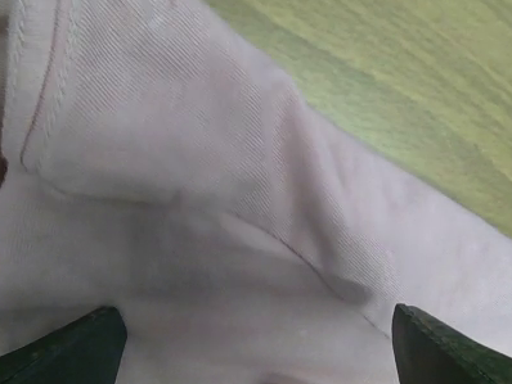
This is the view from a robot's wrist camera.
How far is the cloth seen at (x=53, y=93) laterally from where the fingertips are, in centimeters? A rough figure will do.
5 cm left

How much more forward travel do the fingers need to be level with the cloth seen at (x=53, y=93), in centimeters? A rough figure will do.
about 3 cm

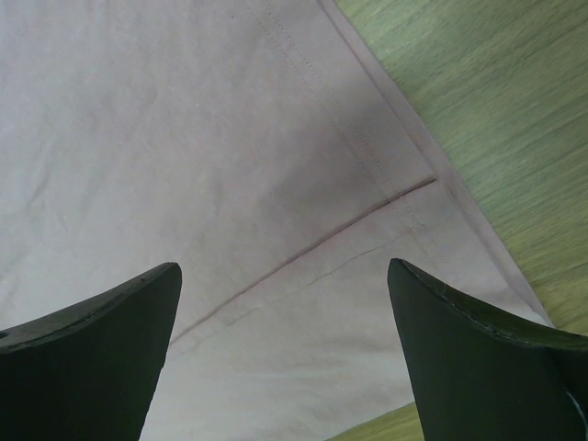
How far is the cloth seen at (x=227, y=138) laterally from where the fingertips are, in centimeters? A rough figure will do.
3 cm left

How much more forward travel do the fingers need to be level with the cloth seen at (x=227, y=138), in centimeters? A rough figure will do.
about 8 cm

